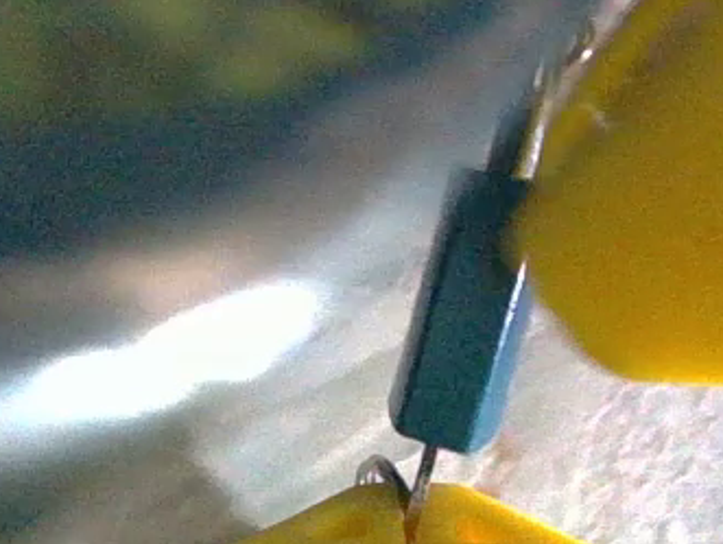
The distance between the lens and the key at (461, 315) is 0.09m.
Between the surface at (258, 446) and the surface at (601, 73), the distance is 0.07m.
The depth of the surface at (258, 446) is 0.11m.
